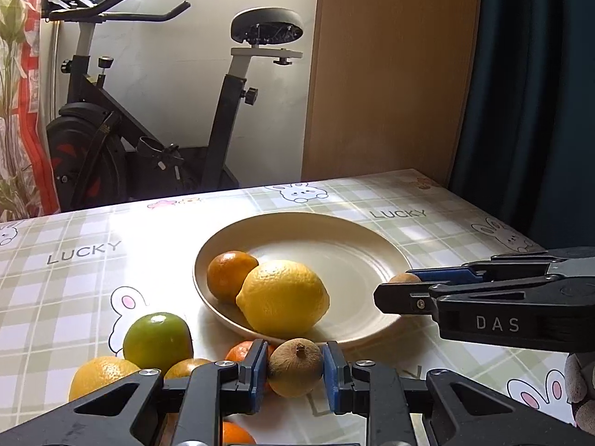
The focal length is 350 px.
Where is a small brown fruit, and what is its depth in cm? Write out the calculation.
Location: (295, 367)
Edge pixels: (295, 338), (295, 397)
Size in pixels = 397 - 338 = 59 px
True size: about 2.4 cm
Depth = focal length * true size / size in pixels = 350 * 2.4 / 59 = 14.2 cm
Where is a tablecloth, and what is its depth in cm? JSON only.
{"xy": [22, 278], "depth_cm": 28.7}
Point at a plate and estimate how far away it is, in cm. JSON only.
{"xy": [347, 250], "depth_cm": 35.3}
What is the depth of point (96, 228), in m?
0.38
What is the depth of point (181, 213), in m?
0.42
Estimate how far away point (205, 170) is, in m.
1.03
